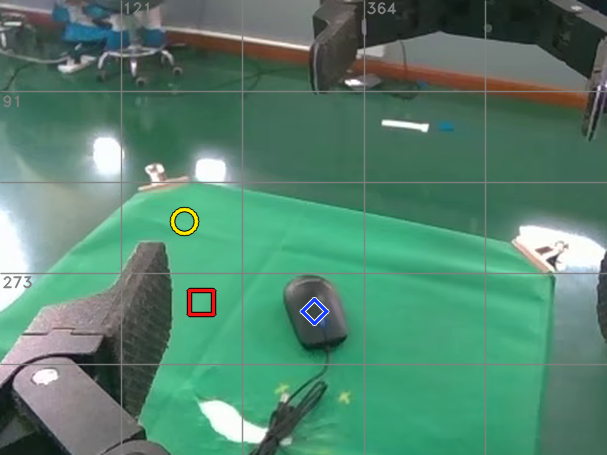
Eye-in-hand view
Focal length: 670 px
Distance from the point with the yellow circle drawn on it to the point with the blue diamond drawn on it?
Estimated: 27.9 centimetres.
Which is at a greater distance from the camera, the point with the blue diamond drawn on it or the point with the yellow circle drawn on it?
The point with the yellow circle drawn on it is more distant.
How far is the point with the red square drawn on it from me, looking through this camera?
Depth: 78.5 centimetres.
